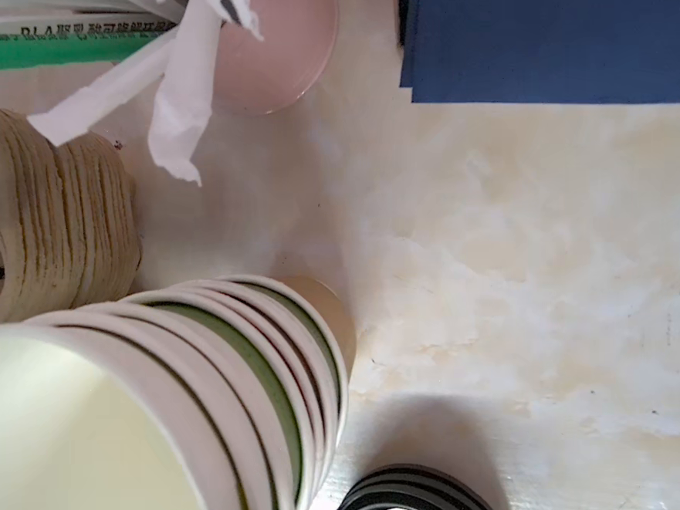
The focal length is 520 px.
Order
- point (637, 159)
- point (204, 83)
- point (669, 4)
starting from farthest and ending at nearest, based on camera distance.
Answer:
1. point (637, 159)
2. point (669, 4)
3. point (204, 83)

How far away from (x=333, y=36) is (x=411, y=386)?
185 millimetres

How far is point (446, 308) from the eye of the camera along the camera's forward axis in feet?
0.969

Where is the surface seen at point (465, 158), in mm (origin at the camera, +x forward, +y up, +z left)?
(291, 46, -61)

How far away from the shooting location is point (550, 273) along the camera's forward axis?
28.6 centimetres

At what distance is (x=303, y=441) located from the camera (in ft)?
0.460

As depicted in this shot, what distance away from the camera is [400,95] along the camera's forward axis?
295 millimetres

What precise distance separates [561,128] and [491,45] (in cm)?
7.9

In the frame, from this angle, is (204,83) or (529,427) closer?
(204,83)

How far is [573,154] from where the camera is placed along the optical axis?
0.923ft

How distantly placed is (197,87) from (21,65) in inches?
3.74

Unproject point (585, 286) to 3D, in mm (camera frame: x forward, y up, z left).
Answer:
(283, -15, -113)

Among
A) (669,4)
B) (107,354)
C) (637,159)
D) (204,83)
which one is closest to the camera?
(107,354)

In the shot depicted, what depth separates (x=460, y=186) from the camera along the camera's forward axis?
0.291 meters

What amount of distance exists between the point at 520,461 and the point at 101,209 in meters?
0.252

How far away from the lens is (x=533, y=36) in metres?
0.218

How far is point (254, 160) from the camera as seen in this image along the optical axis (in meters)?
0.313

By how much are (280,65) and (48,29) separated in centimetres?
10.6

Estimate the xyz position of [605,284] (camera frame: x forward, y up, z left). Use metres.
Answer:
(0.281, -0.013, -0.121)

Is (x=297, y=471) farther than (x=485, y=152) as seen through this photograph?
No

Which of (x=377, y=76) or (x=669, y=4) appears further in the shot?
(x=377, y=76)

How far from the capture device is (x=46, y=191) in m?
0.221

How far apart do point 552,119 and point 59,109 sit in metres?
0.236
